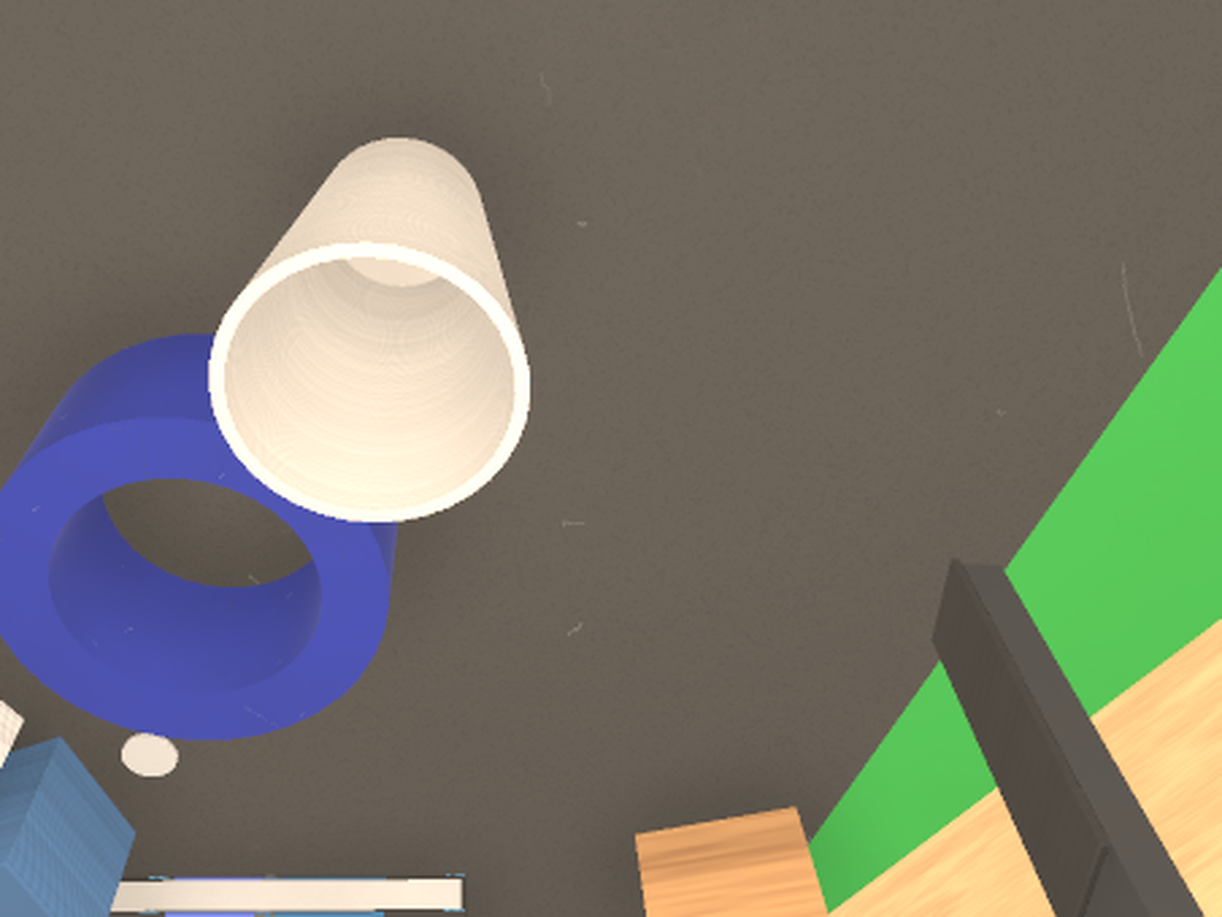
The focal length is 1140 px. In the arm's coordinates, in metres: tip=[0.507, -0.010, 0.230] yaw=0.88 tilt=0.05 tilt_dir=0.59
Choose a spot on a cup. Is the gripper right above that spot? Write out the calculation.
Cup: at (377, 344)
Where the gripper would land: (457, 59)
Error right in the picture ≈ -0.020 m
Error up in the picture ≈ -0.067 m
Picture right, in the arm's axes = (cos(yaw), sin(yaw)) = (cos(0.88), sin(0.88)) = (0.637, 0.771)
Picture up, in the arm's axes = (-sin(yaw), cos(yaw)) = (-0.771, 0.637)
Move = error right * picture right + error up * picture up = -0.020 * (0.637, 0.771) + (-0.067) * (-0.771, 0.637) = (0.039, -0.058) m
Goal = tip + move = (0.507, -0.010) + (0.039, -0.058) = (0.546, -0.068) m
Distance to move = sqrt(0.039^2 + (-0.058)^2) = 0.070 m
Lined up (within 0.02 m)? 0.070 >= 0.02, so no
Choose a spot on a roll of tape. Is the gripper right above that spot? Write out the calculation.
Roll of tape: at (155, 618)
Where the gripper would land: (457, 59)
Error right in the picture ≈ -0.093 m
Error up in the picture ≈ -0.172 m
Picture right, in the arm's axes = (cos(yaw), sin(yaw)) = (cos(0.88), sin(0.88)) = (0.637, 0.771)
Picture up, in the arm's axes = (-sin(yaw), cos(yaw)) = (-0.771, 0.637)
Move = error right * picture right + error up * picture up = -0.093 * (0.637, 0.771) + (-0.172) * (-0.771, 0.637) = (0.073, -0.181) m
Goal = tip + move = (0.507, -0.010) + (0.073, -0.181) = (0.580, -0.191) m
Distance to move = sqrt(0.073^2 + (-0.181)^2) = 0.195 m
Lined up (within 0.02 m)? 0.195 >= 0.02, so no
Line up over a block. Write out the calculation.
Block: at (12, 872)
Where the gripper would land: (457, 59)
Error right in the picture ≈ -0.138 m
Error up in the picture ≈ -0.249 m
Picture right, in the arm's axes = (cos(yaw), sin(yaw)) = (cos(0.88), sin(0.88)) = (0.637, 0.771)
Picture up, in the arm's axes = (-sin(yaw), cos(yaw)) = (-0.771, 0.637)
Move = error right * picture right + error up * picture up = -0.138 * (0.637, 0.771) + (-0.249) * (-0.771, 0.637) = (0.104, -0.265) m
Goal = tip + move = (0.507, -0.010) + (0.104, -0.265) = (0.611, -0.275) m
Distance to move = sqrt(0.104^2 + (-0.265)^2) = 0.285 m
Lined up to begin with (within 0.02 m)? 0.285 >= 0.02, so no
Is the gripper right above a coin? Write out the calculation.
Coin: at (150, 756)
Where the gripper would land: (457, 59)
Error right in the picture ≈ -0.109 m
Error up in the picture ≈ -0.252 m
Picture right, in the arm's axes = (cos(yaw), sin(yaw)) = (cos(0.88), sin(0.88)) = (0.637, 0.771)
Picture up, in the arm's axes = (-sin(yaw), cos(yaw)) = (-0.771, 0.637)
Move = error right * picture right + error up * picture up = -0.109 * (0.637, 0.771) + (-0.252) * (-0.771, 0.637) = (0.125, -0.245) m
Goal = tip + move = (0.507, -0.010) + (0.125, -0.245) = (0.632, -0.255) m
Distance to move = sqrt(0.125^2 + (-0.245)^2) = 0.275 m
Lined up (within 0.02 m)? 0.275 >= 0.02, so no
